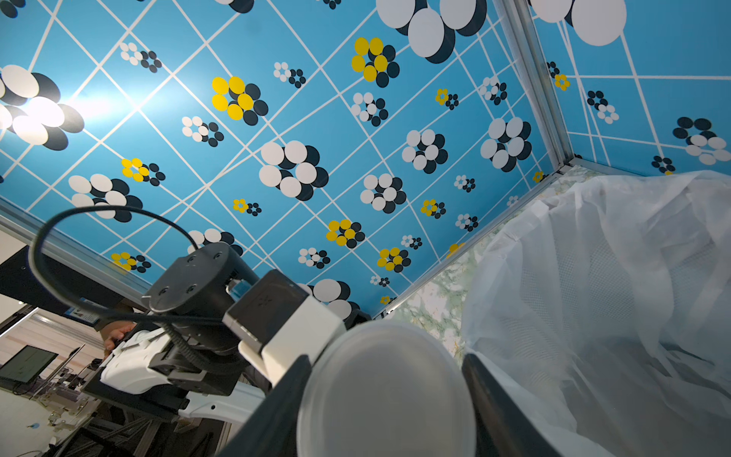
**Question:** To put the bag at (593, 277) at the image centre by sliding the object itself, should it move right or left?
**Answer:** left

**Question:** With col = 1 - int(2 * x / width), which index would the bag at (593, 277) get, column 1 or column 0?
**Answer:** column 0

